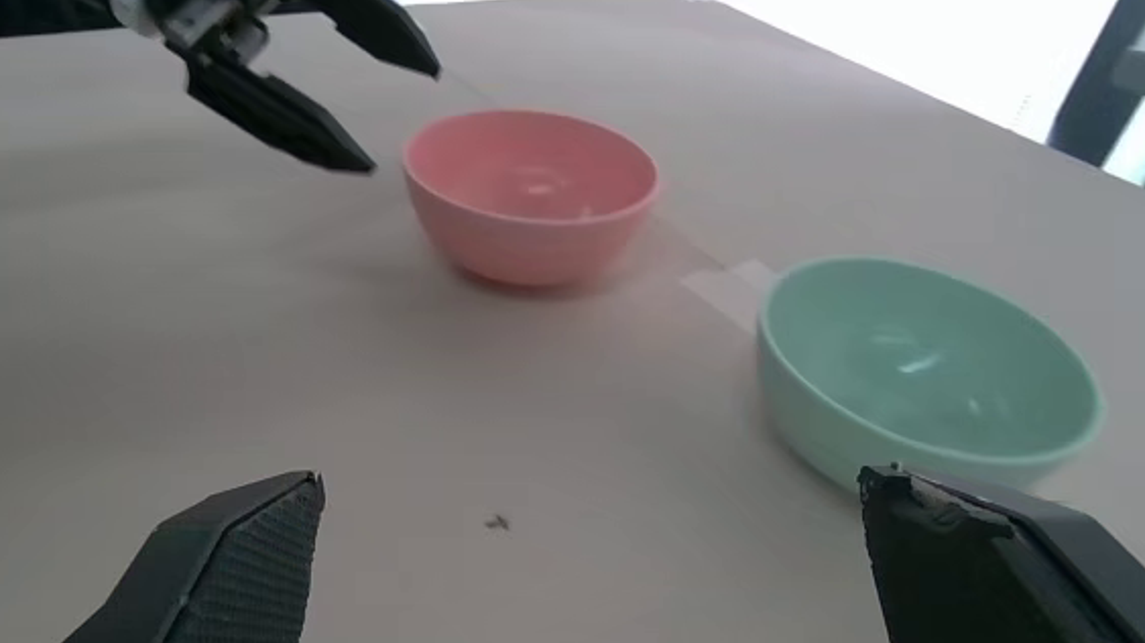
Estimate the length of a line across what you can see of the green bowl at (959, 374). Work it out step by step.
Physical span ≈ 12.8 cm
Opposite edges: (759, 374), (1091, 374)
Apparent span = 1091 − 759 = 332 px
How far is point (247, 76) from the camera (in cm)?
33.0
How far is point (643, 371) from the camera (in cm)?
37.3
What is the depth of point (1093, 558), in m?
0.068
